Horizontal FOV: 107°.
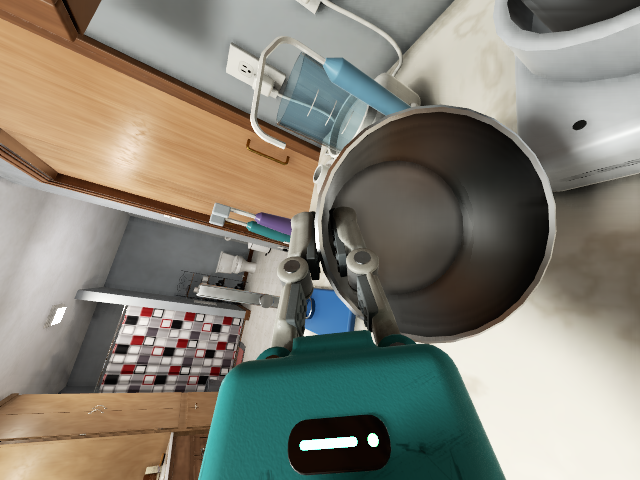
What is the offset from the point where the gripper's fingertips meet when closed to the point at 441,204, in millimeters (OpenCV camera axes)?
(79, -21, 41)

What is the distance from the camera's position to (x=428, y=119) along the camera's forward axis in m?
0.108

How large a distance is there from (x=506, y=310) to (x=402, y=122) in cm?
9.5

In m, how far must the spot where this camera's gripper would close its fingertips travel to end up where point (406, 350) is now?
0.072

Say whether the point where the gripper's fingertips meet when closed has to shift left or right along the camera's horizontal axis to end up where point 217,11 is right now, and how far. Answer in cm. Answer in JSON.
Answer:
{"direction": "left", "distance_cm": 18.1}

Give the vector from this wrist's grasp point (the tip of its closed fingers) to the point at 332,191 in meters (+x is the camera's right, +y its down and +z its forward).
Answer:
(0.004, -0.023, 0.007)

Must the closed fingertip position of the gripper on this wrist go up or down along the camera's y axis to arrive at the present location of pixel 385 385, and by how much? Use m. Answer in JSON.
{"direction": "down", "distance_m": 0.034}

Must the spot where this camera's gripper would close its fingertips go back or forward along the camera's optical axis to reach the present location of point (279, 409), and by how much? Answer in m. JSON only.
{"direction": "back", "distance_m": 0.070}

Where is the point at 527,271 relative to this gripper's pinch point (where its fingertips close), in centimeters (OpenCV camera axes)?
(9.1, 1.7, -1.2)

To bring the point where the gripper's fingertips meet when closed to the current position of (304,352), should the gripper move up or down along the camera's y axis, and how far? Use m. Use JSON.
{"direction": "down", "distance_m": 0.032}

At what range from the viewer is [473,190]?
142mm

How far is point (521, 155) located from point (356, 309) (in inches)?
3.86

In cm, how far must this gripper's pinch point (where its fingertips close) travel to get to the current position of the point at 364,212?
5.3

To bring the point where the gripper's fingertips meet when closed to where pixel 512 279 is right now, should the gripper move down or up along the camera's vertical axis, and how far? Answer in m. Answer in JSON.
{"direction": "down", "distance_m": 0.021}

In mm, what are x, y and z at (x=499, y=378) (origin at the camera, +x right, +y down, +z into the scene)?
(139, 107, 185)

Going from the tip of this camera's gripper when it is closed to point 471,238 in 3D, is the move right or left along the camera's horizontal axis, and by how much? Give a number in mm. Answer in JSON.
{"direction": "right", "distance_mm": 94}

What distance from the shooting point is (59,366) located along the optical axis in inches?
136.72

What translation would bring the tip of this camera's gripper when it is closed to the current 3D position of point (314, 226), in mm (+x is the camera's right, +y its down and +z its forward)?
(-5, -4, -6)

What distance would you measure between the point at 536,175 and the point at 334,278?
0.098 meters

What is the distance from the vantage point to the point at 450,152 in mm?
133
